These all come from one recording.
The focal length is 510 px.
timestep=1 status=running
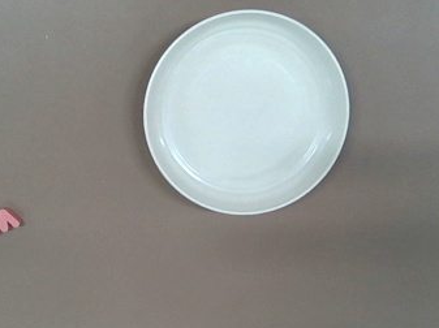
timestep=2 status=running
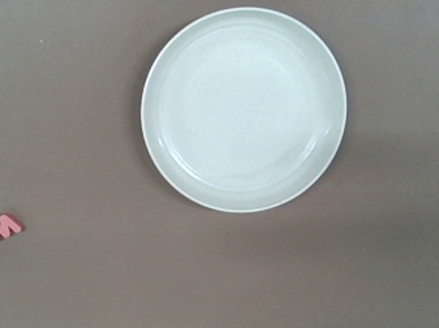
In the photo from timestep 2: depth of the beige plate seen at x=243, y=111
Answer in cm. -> About 50.4 cm.
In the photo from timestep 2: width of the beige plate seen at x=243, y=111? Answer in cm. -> Around 19.8 cm, I'd say.
